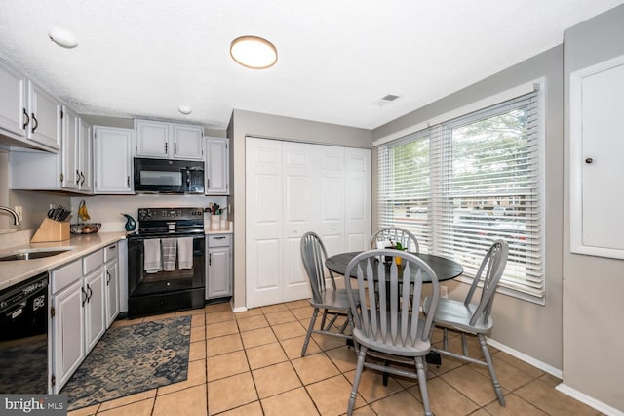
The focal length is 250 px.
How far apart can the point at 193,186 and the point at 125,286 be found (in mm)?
1394

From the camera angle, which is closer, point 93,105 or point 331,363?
point 331,363

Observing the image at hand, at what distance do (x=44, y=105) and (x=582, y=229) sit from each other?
4.18 m

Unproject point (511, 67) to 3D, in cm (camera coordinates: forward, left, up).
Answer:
(213, -167, 117)

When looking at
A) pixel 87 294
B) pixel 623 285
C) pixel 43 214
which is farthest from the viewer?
pixel 43 214

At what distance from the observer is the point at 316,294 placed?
2104 millimetres

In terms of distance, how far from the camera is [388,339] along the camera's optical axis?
1482mm

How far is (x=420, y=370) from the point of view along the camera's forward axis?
4.69ft

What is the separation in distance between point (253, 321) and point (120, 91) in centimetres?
272

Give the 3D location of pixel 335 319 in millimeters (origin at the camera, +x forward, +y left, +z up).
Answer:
(2520, -237, -1109)

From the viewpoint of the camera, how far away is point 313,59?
199cm

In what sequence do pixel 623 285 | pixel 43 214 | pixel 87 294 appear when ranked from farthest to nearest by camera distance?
pixel 43 214
pixel 87 294
pixel 623 285

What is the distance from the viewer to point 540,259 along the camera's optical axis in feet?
6.41

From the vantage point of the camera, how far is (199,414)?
5.08 feet

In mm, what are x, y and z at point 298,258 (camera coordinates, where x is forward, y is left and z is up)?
(3369, 175, -667)

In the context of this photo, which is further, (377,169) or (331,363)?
(377,169)

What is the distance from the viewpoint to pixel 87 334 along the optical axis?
2.05m

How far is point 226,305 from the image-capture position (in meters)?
3.28

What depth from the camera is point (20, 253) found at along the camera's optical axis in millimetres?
2037

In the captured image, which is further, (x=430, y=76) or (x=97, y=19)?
(x=430, y=76)

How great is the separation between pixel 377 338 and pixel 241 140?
2.53 metres

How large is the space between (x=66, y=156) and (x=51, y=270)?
147 centimetres

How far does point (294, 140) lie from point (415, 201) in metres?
1.71
